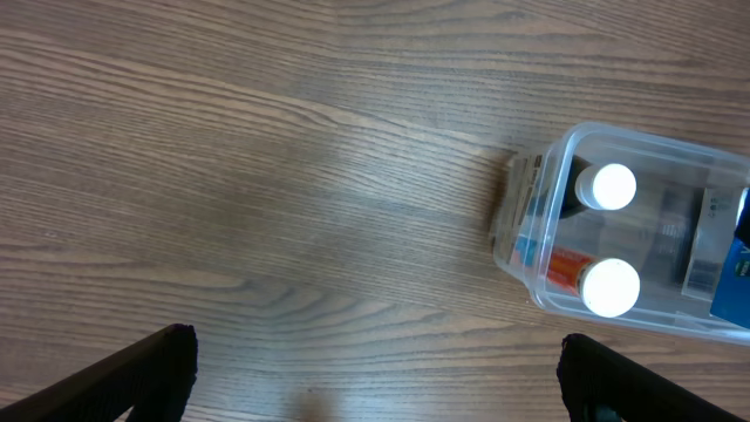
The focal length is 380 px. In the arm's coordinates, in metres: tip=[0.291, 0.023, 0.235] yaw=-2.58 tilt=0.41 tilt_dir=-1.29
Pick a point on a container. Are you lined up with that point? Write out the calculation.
Container: pixel (641, 233)
Going straight down, the gripper lands at: (341, 234)
Offset right in the picture ≈ 0.293 m
Offset up in the picture ≈ 0.000 m
Picture right, in the arm's axes = (cos(yaw), sin(yaw)) = (cos(-2.58), sin(-2.58)) = (-0.846, -0.533)
Picture up, in the arm's axes = (-sin(yaw), cos(yaw)) = (0.533, -0.846)
Move = offset right × picture right + offset up × picture up = 0.293 × (-0.846, -0.533) + 0.000 × (0.533, -0.846) = (-0.248, -0.156) m
New position = tip + move = (0.291, 0.023) + (-0.248, -0.156) = (0.043, -0.133) m
Length of the move = √((-0.248)² + (-0.156)²) = 0.293 m
Lined up (within 0.02 m)? 0.293 ≥ 0.02, so no
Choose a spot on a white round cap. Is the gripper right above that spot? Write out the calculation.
White round cap: pixel (611, 280)
Going straight down, the gripper lands at: (341, 234)
Offset right in the picture ≈ 0.149 m
Offset up in the picture ≈ -0.011 m
Picture right, in the arm's axes = (cos(yaw), sin(yaw)) = (cos(-2.58), sin(-2.58)) = (-0.846, -0.533)
Picture up, in the arm's axes = (-sin(yaw), cos(yaw)) = (0.533, -0.846)
Move = offset right × picture right + offset up × picture up = 0.149 × (-0.846, -0.533) + (-0.011) × (0.533, -0.846) = (-0.132, -0.070) m
New position = tip + move = (0.291, 0.023) + (-0.132, -0.070) = (0.159, -0.047) m
Length of the move = √((-0.132)² + (-0.070)²) = 0.149 m
Lined up (within 0.02 m)? 0.149 ≥ 0.02, so no
